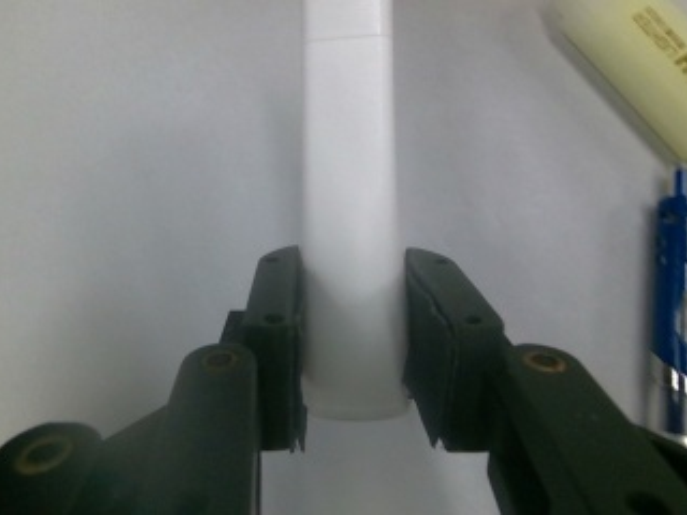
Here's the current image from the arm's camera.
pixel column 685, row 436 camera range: 12.3 centimetres
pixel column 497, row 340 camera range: 7.2 centimetres
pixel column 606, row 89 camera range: 15.2 centimetres
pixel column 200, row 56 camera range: 16.1 centimetres
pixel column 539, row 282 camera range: 14.1 centimetres
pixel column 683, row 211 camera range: 13.3 centimetres
